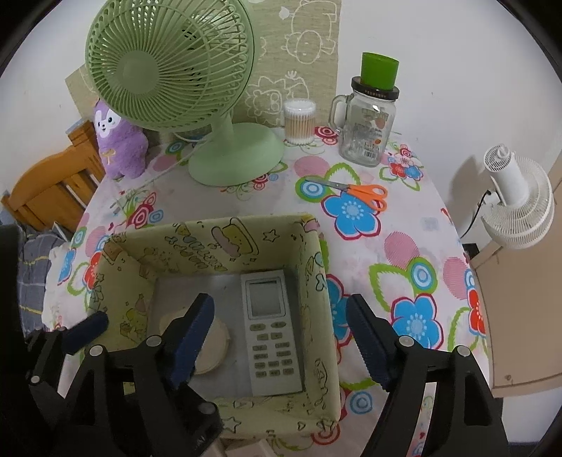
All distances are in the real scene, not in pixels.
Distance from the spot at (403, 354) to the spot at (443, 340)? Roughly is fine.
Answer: Around 20cm
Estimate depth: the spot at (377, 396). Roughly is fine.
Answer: Around 16cm
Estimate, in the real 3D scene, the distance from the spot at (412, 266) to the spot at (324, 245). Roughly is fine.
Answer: Around 12cm
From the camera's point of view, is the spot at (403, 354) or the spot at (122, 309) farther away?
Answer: The spot at (122, 309)
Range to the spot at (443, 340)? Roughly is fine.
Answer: Around 18cm
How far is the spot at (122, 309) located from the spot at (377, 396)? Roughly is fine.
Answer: Around 27cm
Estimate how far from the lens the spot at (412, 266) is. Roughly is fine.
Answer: Around 23cm
